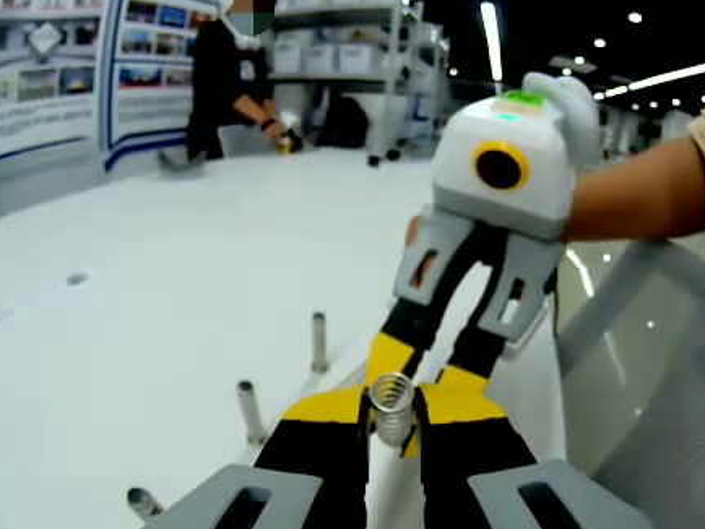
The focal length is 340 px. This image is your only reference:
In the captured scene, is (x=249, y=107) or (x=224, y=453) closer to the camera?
(x=224, y=453)

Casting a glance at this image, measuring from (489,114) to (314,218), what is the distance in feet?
1.86

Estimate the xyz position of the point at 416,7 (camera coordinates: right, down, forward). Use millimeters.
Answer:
(483, -2065, 2182)

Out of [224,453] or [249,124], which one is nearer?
[224,453]

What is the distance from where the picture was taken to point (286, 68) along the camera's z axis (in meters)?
2.48

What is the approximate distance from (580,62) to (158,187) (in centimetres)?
624.7

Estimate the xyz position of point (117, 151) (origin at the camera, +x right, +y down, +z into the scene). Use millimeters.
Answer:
(-1554, -670, 1783)

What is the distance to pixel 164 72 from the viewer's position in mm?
1873

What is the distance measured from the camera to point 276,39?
2.68 meters

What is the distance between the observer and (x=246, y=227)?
611 millimetres

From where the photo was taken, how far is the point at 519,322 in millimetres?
148

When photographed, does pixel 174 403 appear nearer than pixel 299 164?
Yes

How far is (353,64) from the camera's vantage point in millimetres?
2281

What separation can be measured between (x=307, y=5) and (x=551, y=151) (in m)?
2.85

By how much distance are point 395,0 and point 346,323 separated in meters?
2.41

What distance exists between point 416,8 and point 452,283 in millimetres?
2886

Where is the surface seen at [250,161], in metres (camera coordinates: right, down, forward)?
(-0.413, -0.402, 1.296)

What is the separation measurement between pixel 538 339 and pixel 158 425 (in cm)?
37.5

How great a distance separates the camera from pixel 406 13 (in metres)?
2.08

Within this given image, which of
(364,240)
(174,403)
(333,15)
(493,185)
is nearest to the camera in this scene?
(493,185)

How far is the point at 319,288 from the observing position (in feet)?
1.42

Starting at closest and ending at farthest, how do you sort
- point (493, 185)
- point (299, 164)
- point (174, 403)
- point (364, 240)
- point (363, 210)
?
1. point (493, 185)
2. point (174, 403)
3. point (364, 240)
4. point (363, 210)
5. point (299, 164)

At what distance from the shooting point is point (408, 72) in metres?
2.66
